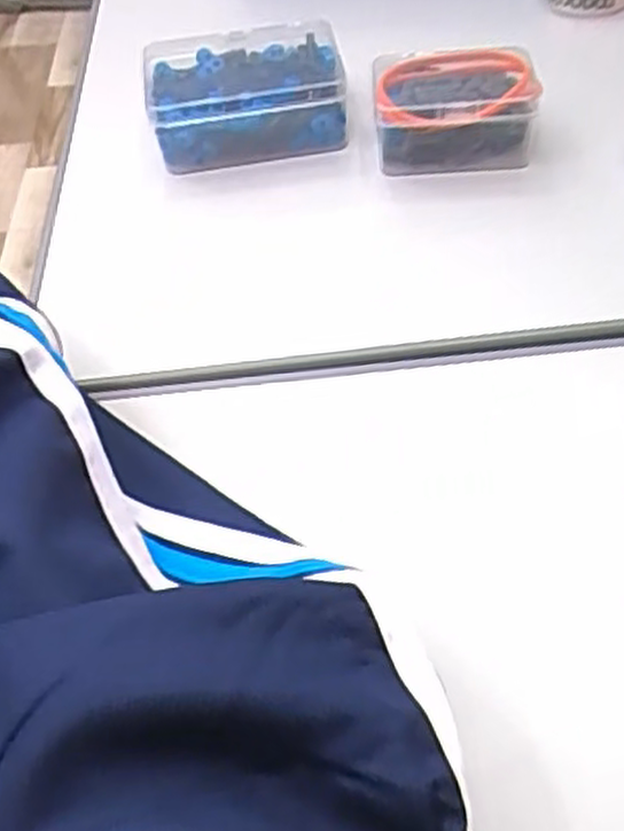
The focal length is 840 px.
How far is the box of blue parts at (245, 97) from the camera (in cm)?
41.3
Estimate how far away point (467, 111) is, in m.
0.373
